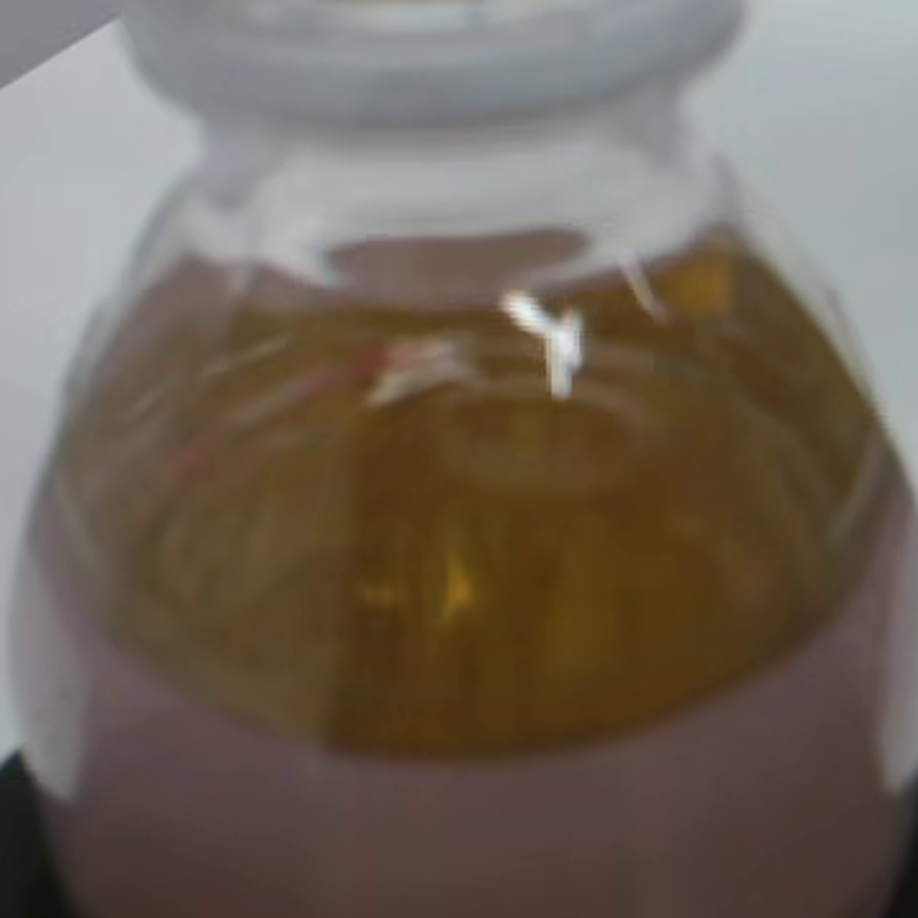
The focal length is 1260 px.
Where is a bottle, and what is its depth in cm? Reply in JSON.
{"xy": [480, 593], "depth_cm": 29.2}
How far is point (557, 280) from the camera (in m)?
0.384
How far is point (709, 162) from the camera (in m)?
0.431
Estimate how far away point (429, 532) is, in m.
0.306
